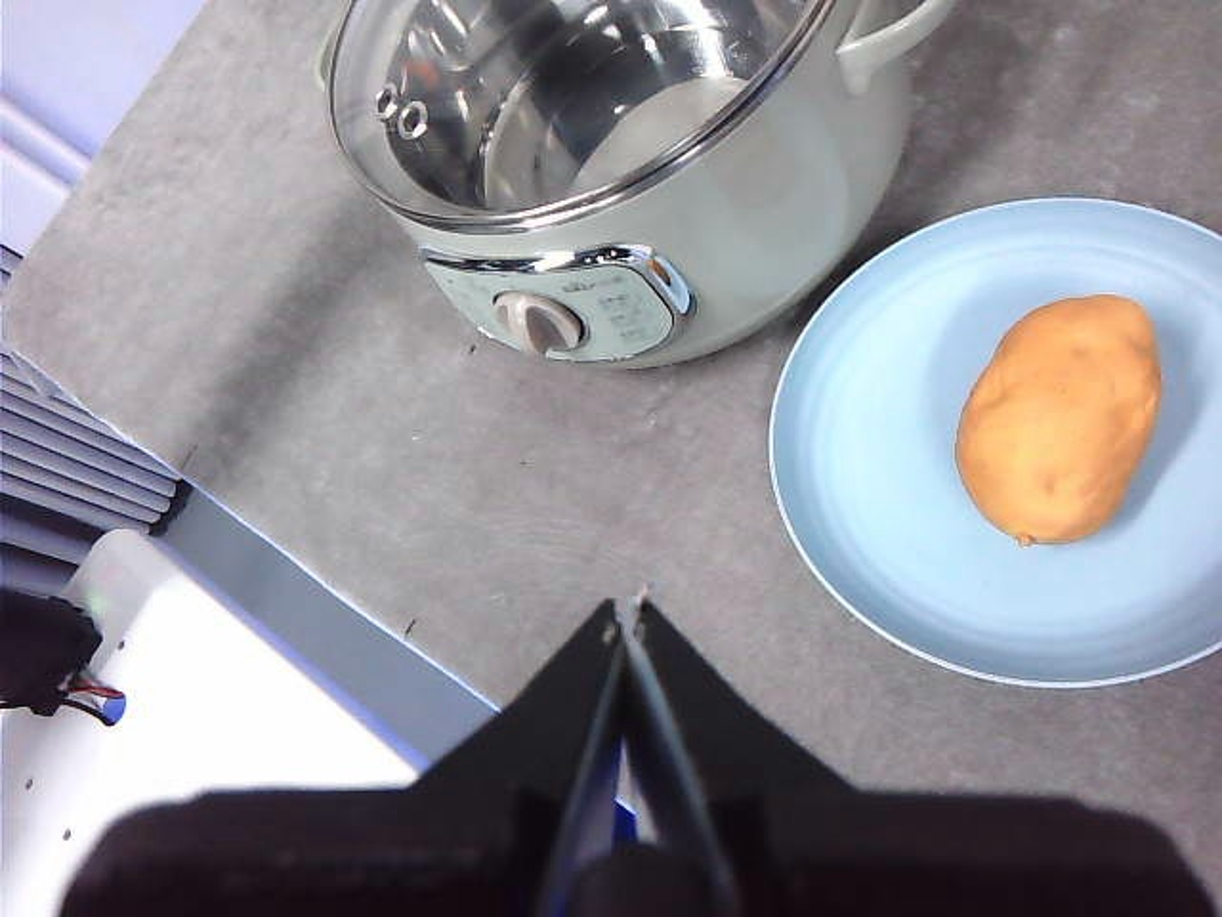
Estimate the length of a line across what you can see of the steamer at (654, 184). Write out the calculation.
Actual size: about 22.7 cm
Endpoints: (363, 184), (888, 184)
Size in pixels = 888 - 363 = 525 px
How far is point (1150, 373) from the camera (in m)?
0.296
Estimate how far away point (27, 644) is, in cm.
47.6
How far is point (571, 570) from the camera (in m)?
0.416
